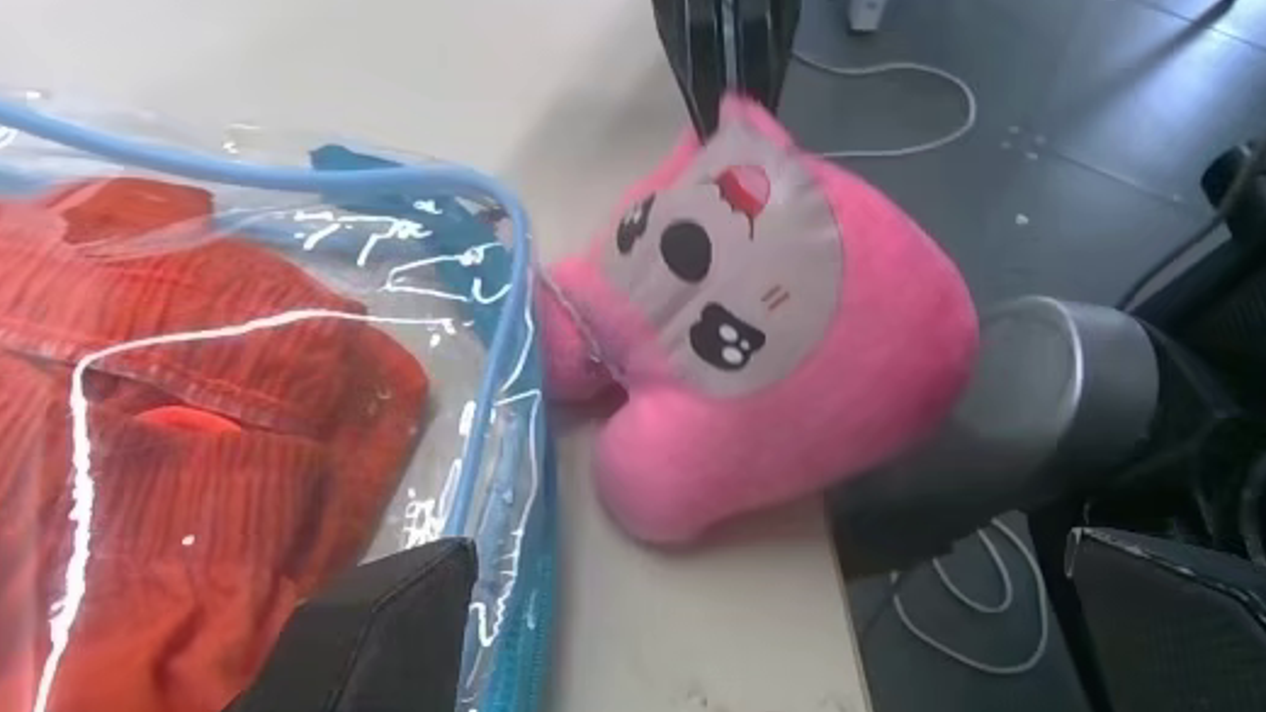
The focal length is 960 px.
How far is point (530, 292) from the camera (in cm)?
23.4
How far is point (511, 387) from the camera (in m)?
0.223
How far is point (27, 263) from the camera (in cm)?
21.6
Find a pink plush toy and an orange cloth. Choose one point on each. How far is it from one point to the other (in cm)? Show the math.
Pink plush toy: at (783, 331), depth ≈ 20.3 cm
Orange cloth: at (249, 453), depth ≈ 20.3 cm
Gap in the image plane ≈ 11.6 cm
Depth gap = 20.3 − 20.3 = 0.0 cm
Distance = √(gap in the image plane² + depth gap²) = √(11.6² + 0.0²) = 11.6 cm
